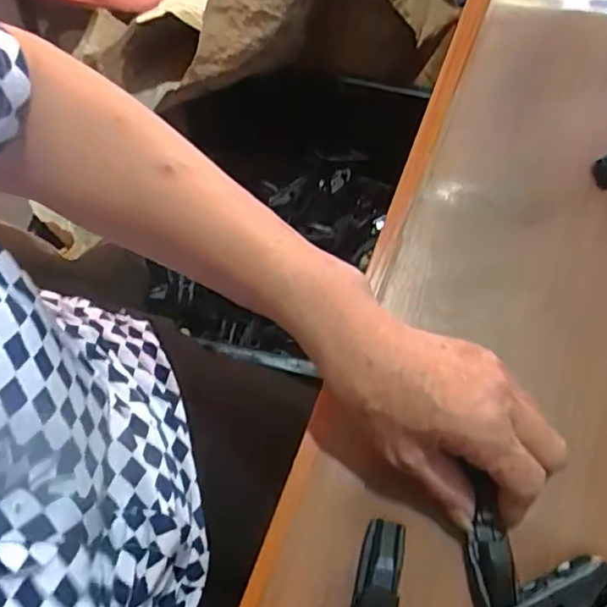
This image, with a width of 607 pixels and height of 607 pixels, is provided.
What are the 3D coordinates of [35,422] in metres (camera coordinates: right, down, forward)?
(-0.125, 0.055, 0.276)

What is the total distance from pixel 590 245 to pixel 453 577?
227 mm

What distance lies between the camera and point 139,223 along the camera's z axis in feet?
1.02

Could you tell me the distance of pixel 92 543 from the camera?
288 millimetres

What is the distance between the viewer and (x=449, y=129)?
410mm

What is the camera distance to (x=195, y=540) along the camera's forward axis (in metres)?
0.40

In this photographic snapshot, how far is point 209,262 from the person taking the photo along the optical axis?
303 millimetres

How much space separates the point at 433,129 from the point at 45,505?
0.33 metres

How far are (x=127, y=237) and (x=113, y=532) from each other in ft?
0.54

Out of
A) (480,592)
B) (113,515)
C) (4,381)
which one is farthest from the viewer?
(113,515)

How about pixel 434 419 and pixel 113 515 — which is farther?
pixel 113 515

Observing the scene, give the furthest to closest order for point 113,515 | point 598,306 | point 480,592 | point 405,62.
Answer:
1. point 405,62
2. point 598,306
3. point 113,515
4. point 480,592

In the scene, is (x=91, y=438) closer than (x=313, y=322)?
No

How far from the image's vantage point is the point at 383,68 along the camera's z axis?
847mm

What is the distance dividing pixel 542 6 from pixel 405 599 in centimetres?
42.8

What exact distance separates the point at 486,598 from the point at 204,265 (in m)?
0.23

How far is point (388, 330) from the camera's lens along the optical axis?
0.29 m

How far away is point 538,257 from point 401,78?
554 millimetres

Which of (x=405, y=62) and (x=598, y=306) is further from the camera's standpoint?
(x=405, y=62)

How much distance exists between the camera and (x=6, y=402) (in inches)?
10.28

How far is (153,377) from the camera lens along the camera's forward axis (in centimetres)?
43.0

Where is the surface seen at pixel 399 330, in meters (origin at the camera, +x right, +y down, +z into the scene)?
(0.048, 0.014, 0.293)

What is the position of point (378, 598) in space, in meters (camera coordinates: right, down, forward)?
(0.037, 0.146, 0.284)
